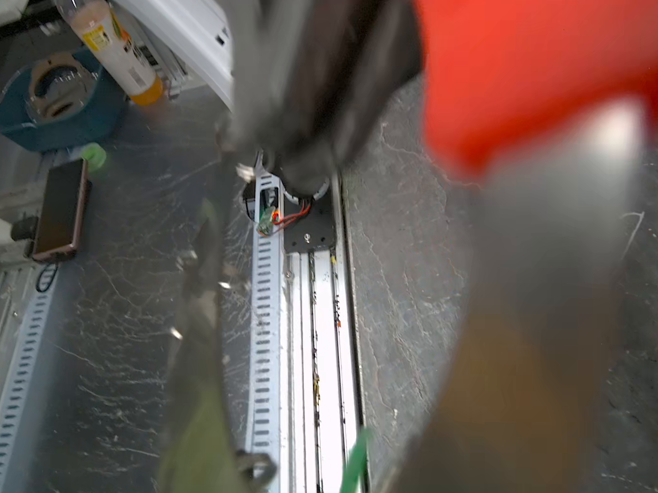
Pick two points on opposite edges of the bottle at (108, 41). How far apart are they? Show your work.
Actual size ≈ 6.2 cm
Endpoints: (92, 54), (124, 30)
Apparent size = sqrt((124 - 92)^2 + (54 - 30)^2) = 40 px
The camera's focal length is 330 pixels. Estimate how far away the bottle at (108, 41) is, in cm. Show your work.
Depth = focal length * actual size / apparent size = 330 * 6.2 / 40 = 51.1 cm
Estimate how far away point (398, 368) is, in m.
0.367
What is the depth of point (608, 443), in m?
0.305
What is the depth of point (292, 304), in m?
0.419
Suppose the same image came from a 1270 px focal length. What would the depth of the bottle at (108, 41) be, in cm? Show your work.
Depth = focal length * actual size / apparent size = 1270 * 6.2 / 40 = 196.8 cm
